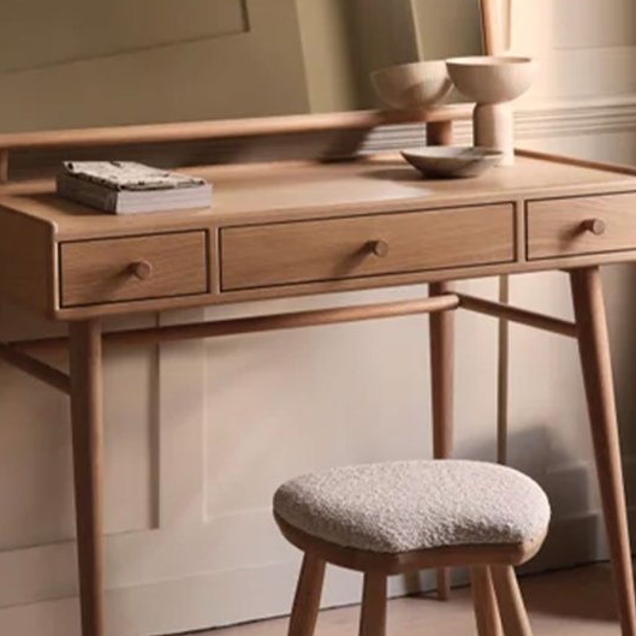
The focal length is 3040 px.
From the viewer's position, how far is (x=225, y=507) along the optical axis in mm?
5537

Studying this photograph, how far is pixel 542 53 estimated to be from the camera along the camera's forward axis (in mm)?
5779

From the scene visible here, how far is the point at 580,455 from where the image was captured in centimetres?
611

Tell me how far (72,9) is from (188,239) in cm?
60

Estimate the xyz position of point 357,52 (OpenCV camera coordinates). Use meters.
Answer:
(0.07, -0.45, 5.21)

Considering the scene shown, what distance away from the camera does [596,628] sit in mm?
5579

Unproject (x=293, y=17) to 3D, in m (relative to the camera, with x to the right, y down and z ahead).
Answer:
(-0.04, -0.50, 5.12)

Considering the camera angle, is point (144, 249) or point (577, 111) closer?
point (144, 249)

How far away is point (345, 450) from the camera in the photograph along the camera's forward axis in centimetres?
570

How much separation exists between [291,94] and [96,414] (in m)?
0.91

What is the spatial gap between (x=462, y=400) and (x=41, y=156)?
3.81 ft

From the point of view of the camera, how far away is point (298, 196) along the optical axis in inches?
186

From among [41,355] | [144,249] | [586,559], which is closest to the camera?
[144,249]

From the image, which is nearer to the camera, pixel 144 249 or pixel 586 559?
pixel 144 249

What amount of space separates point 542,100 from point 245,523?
994mm

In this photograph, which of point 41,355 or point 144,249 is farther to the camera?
point 41,355

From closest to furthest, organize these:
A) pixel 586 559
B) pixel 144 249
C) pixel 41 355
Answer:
pixel 144 249 < pixel 41 355 < pixel 586 559

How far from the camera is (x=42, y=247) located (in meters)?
4.31

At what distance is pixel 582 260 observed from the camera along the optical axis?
16.2ft

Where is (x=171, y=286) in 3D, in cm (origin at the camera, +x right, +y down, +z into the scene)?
(-21, -5, 440)

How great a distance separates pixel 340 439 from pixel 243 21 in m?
0.97

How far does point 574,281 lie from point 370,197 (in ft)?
1.68

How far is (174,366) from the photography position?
17.7ft
